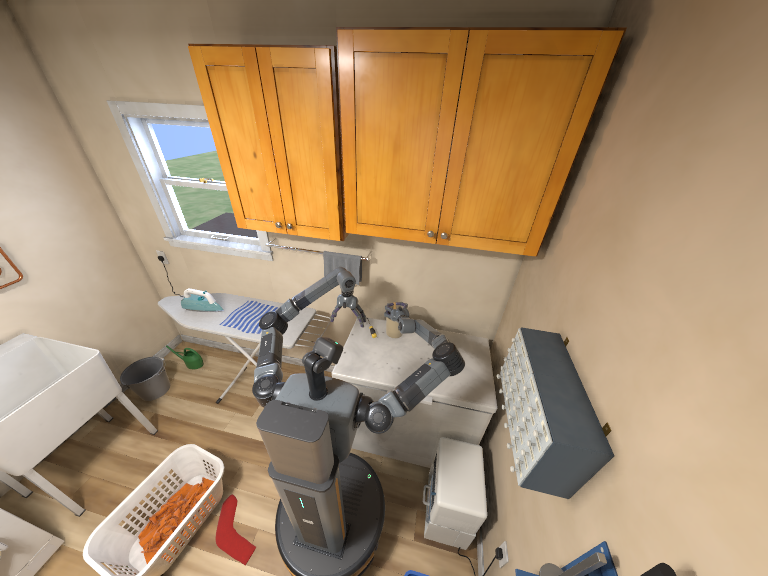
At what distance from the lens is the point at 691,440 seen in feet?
1.660

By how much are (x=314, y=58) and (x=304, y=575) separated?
223.0 centimetres

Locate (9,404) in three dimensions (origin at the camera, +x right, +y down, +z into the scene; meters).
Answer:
(-2.161, 0.672, 1.590)

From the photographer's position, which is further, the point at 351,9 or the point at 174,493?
the point at 174,493

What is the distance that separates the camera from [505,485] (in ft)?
4.423

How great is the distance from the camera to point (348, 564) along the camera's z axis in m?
1.333

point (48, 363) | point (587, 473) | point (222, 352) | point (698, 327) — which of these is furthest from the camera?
point (222, 352)

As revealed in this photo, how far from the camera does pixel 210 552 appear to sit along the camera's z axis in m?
1.539

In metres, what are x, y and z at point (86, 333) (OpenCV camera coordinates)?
(-2.177, 0.333, 2.016)

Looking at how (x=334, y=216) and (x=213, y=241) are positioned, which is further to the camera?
(x=213, y=241)

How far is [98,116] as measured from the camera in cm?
169.2

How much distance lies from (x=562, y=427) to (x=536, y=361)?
0.229m

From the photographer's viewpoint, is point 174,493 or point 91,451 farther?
point 91,451

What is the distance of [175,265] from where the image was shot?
226.3 centimetres

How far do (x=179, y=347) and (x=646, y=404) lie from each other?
3.413 meters

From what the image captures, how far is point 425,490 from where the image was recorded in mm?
1682

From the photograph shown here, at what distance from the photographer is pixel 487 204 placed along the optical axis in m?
1.184

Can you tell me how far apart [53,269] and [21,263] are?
0.147 meters

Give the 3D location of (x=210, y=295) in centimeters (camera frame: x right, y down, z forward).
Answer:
(-116.3, 5.0, 184.7)

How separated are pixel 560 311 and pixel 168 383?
292.6 centimetres

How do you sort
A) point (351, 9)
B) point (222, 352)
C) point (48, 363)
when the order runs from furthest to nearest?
point (222, 352), point (48, 363), point (351, 9)

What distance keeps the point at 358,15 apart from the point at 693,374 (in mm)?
1639

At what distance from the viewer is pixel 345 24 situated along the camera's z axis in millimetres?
1205
